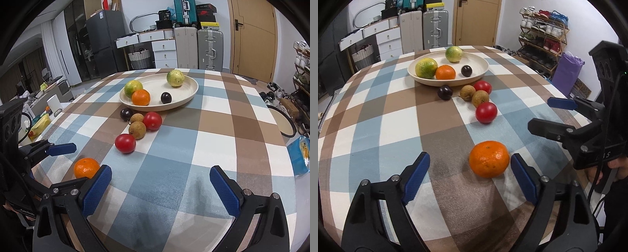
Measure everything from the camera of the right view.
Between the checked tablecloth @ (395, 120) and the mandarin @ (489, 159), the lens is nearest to the mandarin.
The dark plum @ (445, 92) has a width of 1.0in.
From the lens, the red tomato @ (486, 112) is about 6.2in away.
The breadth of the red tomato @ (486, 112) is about 1.2in.
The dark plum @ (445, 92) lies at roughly 7.6in from the camera.
